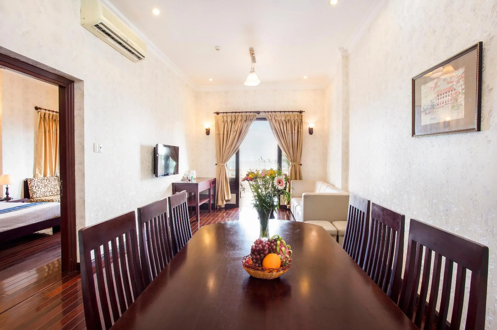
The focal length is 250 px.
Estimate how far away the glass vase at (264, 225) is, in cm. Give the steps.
Edges: (264, 208), (264, 238)
Actual span ≈ 17.0 cm
Span in the image = 238 − 208 = 30 px
Depth = focal length × actual span / span in the image = 250 × 17.0 / 30 = 141.7 cm
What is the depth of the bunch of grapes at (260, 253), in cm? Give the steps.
Edges: (260, 238), (260, 266)
Actual span ≈ 12.7 cm
Span in the image = 266 − 238 = 28 px
Depth = focal length × actual span / span in the image = 250 × 12.7 / 28 = 113.4 cm
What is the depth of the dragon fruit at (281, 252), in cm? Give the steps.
Edges: (271, 237), (290, 263)
Actual span ≈ 15.0 cm
Span in the image = √((290 − 271)² + (263 − 237)²) = 32 px
Depth = focal length × actual span / span in the image = 250 × 15.0 / 32 = 117.2 cm
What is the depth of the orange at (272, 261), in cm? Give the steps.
Edges: (262, 261), (281, 261)
Actual span ≈ 8.1 cm
Span in the image = 281 − 262 = 19 px
Depth = focal length × actual span / span in the image = 250 × 8.1 / 19 = 106.6 cm
